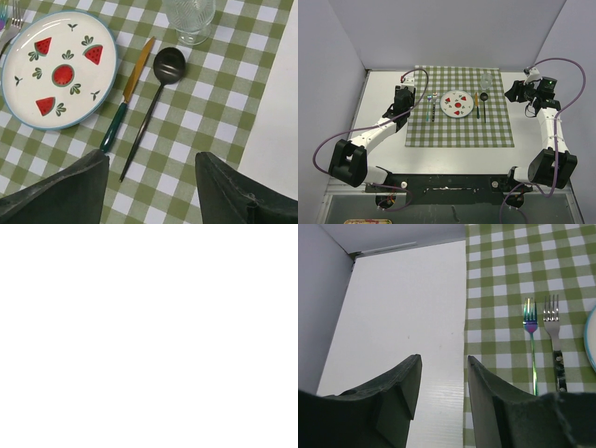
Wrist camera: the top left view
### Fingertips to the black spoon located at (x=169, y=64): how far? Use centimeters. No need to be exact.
25 centimetres.

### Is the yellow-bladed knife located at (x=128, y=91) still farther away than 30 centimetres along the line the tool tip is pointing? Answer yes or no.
No.

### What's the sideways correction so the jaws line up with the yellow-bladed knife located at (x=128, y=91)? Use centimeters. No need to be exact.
4 centimetres left.

